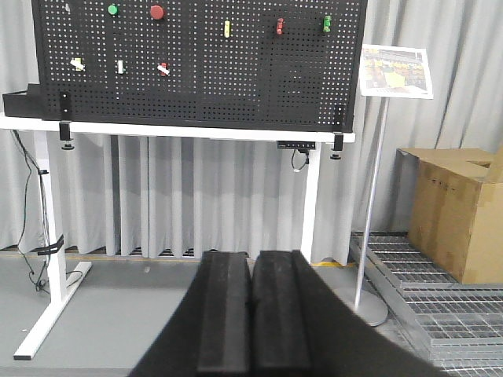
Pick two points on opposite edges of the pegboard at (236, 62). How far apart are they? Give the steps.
Physical size ≈ 97.7 cm
Endpoints: (37, 57), (358, 66)
Size in pixels = √((358 − 37)² + (66 − 57)²) = 321 px
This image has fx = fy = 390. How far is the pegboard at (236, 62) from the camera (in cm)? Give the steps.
Depth = focal length × physical size / size in pixels = 390 × 97.7 / 321 = 118.7 cm
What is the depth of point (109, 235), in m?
2.059
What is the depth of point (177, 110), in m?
1.242
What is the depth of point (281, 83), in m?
1.243
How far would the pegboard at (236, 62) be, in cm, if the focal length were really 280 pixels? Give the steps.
Depth = focal length × physical size / size in pixels = 280 × 97.7 / 321 = 85.2 cm
